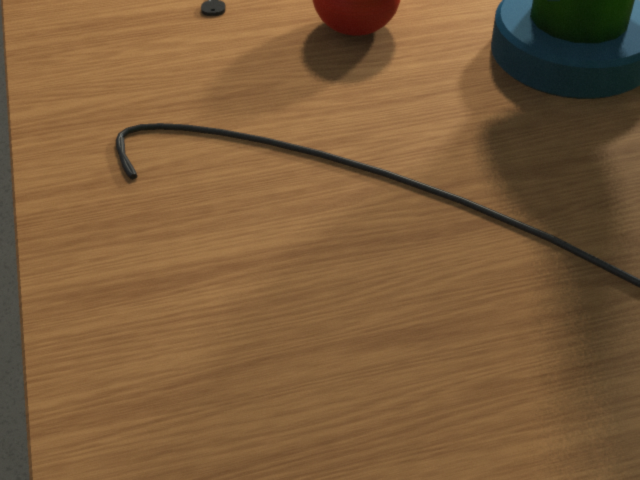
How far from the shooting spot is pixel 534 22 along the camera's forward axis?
28.80 inches

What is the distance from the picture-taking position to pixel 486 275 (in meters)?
0.580

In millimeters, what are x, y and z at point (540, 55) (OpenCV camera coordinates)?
(168, -141, 703)

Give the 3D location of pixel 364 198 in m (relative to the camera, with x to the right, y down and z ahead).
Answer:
(0.031, -0.029, 0.633)

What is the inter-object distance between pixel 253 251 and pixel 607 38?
331 mm

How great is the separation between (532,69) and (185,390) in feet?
1.240

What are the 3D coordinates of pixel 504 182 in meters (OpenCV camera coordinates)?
(0.129, -0.040, 0.645)

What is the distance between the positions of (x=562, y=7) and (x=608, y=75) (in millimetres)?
62

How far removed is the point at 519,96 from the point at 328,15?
16.9cm

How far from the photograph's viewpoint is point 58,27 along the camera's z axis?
2.608 feet

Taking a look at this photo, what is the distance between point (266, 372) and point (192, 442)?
60mm

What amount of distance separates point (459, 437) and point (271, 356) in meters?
0.117

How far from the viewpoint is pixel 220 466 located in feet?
1.576

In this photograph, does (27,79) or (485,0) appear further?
(485,0)

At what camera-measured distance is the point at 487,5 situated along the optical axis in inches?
32.32

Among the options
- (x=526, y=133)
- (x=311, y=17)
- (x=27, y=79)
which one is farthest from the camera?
(x=311, y=17)

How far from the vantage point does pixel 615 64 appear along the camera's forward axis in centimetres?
69.4

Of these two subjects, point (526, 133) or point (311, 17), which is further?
point (311, 17)

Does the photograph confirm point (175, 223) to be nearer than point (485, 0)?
Yes

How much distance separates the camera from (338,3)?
742mm

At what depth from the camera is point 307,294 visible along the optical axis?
0.568 meters

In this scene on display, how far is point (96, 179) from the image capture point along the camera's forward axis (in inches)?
25.51

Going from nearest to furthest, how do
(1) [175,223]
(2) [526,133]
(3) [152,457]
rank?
(3) [152,457] < (1) [175,223] < (2) [526,133]
